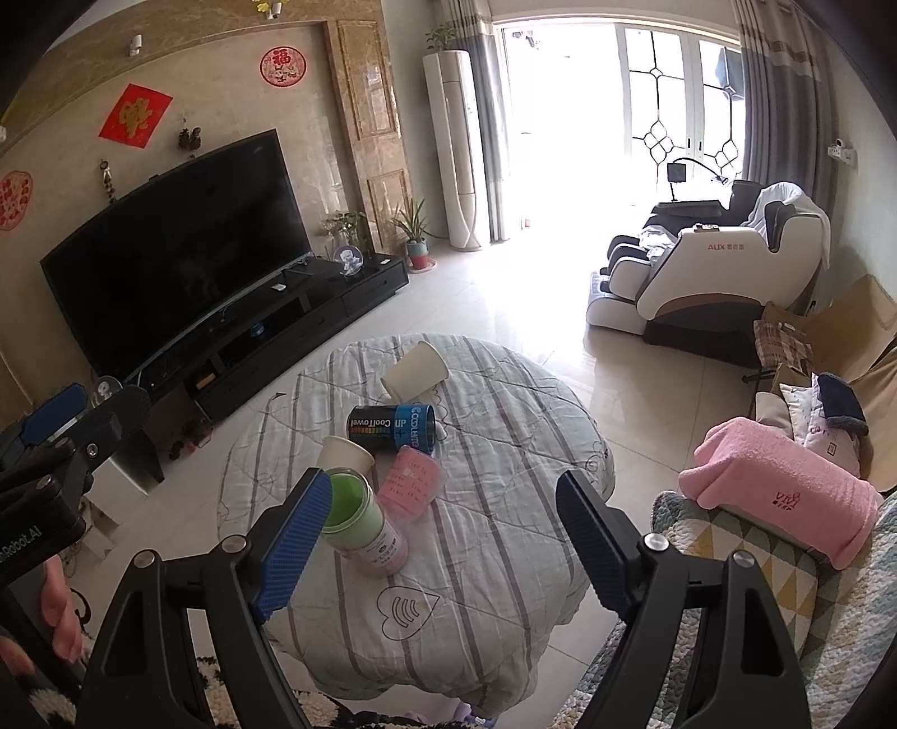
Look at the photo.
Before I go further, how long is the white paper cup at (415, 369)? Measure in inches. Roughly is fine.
4in.
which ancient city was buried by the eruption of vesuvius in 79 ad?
pompeii
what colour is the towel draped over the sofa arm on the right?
pink
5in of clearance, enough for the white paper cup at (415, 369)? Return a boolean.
True
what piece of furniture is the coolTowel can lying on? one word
table
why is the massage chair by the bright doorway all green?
it isn't green, it's white and black.
